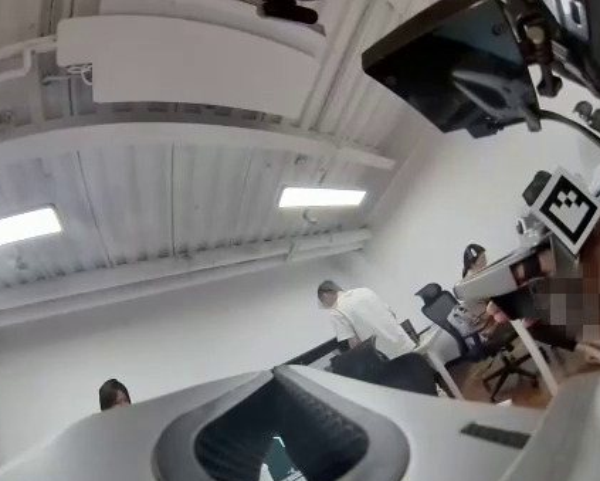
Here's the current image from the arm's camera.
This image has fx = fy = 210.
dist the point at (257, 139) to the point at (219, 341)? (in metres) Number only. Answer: 2.02
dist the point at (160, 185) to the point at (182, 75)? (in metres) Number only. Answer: 0.97
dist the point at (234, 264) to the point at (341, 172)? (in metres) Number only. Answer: 1.71
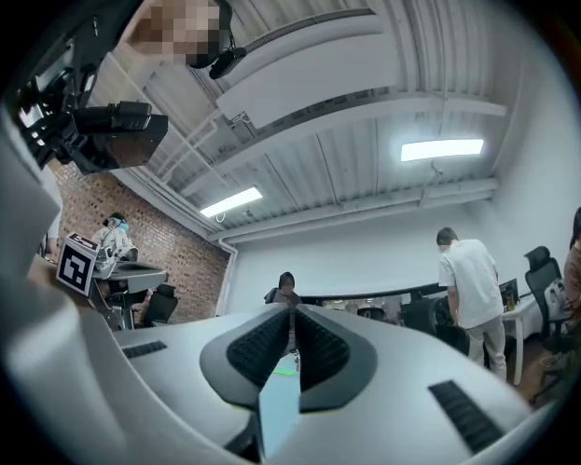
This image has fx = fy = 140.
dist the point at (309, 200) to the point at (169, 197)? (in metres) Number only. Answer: 2.47
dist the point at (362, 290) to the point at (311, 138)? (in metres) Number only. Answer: 2.24
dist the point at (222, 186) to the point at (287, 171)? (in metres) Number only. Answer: 1.12
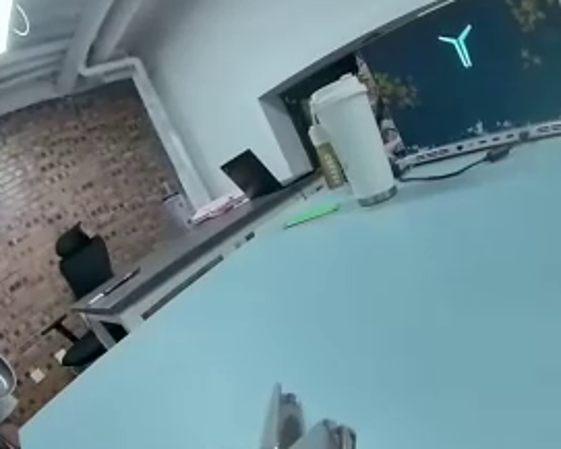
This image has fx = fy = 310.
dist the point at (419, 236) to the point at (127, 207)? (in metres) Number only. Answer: 2.93
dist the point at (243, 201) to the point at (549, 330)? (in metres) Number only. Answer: 1.65
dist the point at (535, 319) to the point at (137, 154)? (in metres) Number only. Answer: 3.30
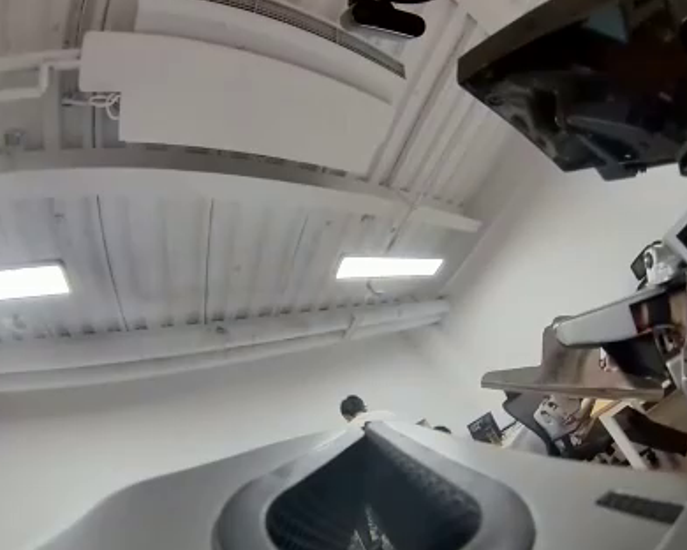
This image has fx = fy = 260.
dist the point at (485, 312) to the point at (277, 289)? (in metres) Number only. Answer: 2.37
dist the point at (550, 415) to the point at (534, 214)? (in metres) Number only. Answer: 2.11
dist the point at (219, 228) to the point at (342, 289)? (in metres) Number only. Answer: 1.49
